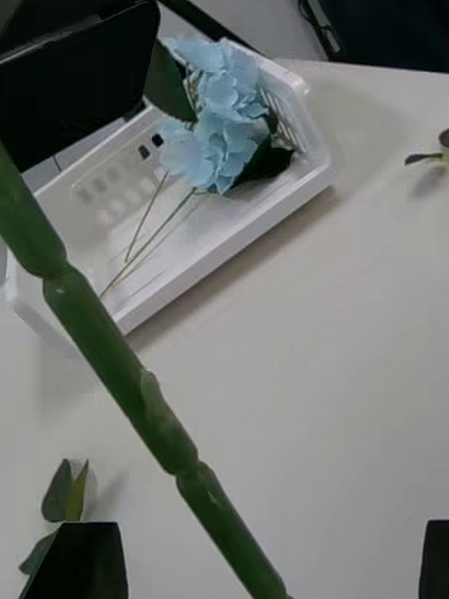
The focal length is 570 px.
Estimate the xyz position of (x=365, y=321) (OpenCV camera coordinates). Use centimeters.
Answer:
(11.5, 1.7, 45.7)

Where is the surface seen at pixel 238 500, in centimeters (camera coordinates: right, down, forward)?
(1.1, 14.4, 41.7)

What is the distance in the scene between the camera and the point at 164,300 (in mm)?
587

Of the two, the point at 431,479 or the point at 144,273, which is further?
the point at 144,273

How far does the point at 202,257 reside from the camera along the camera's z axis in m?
0.572

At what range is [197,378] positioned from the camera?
0.524 m

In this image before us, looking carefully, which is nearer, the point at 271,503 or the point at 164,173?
the point at 271,503

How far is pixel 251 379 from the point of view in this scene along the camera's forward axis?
485 mm

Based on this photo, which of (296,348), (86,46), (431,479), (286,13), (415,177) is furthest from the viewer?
(286,13)

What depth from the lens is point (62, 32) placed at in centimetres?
10.7

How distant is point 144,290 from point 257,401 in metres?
0.240

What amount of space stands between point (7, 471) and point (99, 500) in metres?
0.150

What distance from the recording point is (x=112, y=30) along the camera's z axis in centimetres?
11.2

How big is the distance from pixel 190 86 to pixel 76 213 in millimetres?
245

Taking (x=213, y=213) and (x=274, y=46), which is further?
(x=274, y=46)

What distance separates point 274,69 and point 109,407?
0.383m

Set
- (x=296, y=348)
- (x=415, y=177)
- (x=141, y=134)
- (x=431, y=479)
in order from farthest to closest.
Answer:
(x=141, y=134) → (x=415, y=177) → (x=296, y=348) → (x=431, y=479)

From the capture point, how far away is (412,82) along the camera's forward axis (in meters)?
0.648

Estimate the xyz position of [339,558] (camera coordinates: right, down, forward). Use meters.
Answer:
(0.070, 0.157, 0.351)

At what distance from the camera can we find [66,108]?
11.2 cm

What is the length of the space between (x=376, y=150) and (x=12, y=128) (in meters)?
0.549

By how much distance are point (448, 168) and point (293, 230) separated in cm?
16.5

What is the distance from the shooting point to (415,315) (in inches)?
17.01
